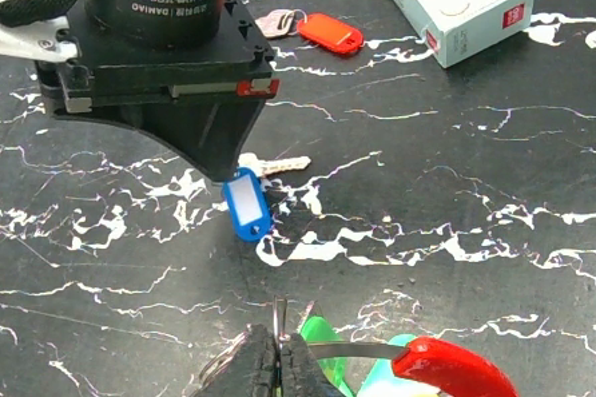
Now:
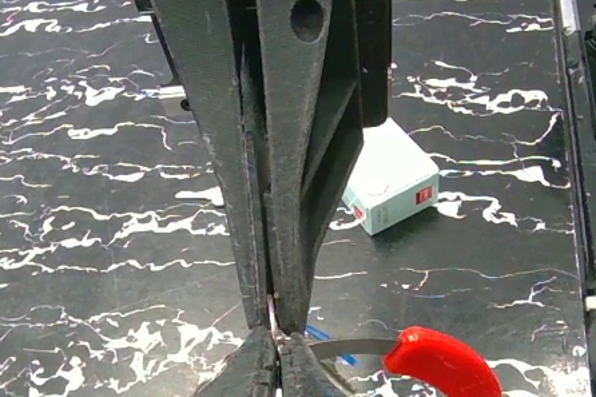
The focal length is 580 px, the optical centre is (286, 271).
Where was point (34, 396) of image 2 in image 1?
[77, 245]
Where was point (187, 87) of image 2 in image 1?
moved
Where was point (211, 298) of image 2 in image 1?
[259, 142]
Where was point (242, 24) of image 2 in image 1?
moved
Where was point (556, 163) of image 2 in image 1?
out of view
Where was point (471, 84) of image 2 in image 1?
out of view
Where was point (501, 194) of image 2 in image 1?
out of view
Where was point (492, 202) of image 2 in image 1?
out of view
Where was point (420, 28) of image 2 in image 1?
out of view
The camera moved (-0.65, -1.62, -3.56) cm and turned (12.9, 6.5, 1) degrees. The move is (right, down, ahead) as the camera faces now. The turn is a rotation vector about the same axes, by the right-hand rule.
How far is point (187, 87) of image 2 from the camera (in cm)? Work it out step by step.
Same point in image 1: it moved, so can't triangulate
Depth by eye ~ 14.1 cm
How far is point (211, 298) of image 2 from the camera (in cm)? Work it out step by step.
Same point in image 1: (259, 142)
Lens distortion: small
With the camera's turn undone = (259, 142) rotated by (-12.9, -6.5, -1) degrees = (193, 275)
Parallax in y = 275 - 298 = -23 px
Pixels from centre = 275 - 271 = 4 px
Depth = (focal length * move down - pixels from centre * move ahead) / parallax = (580 * (-1.62) - 4 * (-3.56)) / (-23) = (-939.6 - (-14.24)) / (-23) = -925.36 / (-23) = 40.2 cm
